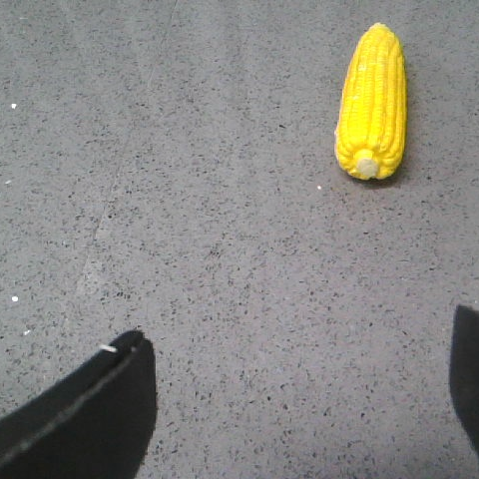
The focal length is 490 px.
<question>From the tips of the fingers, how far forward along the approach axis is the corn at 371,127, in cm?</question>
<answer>24.6 centimetres</answer>
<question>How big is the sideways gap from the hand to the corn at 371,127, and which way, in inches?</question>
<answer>Right 1.9 inches</answer>
